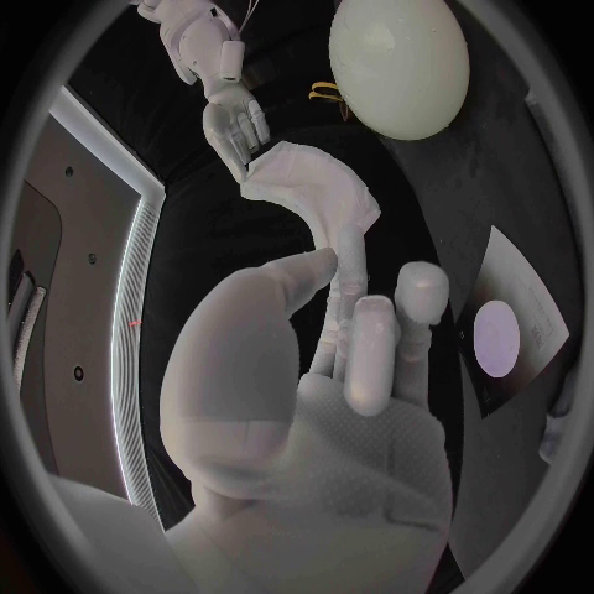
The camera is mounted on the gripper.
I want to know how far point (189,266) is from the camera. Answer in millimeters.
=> 825 millimeters
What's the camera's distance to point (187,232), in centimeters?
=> 87.7 centimeters
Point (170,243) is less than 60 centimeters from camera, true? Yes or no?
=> No
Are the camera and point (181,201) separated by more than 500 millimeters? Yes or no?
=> Yes
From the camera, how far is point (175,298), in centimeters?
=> 83.2 centimeters
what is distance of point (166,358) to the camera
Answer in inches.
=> 31.5 inches
